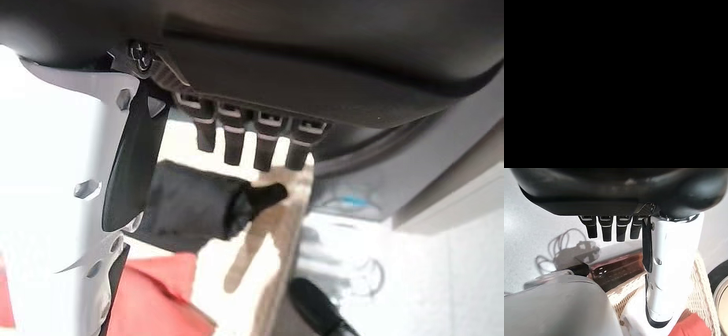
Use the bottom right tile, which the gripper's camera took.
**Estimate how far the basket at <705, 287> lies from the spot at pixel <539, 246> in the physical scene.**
62 cm

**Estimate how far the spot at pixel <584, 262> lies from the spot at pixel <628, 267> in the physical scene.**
35 cm

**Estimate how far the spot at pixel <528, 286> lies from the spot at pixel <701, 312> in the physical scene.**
62 cm

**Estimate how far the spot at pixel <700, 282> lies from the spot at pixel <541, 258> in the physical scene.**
59 cm

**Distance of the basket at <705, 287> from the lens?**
35 cm

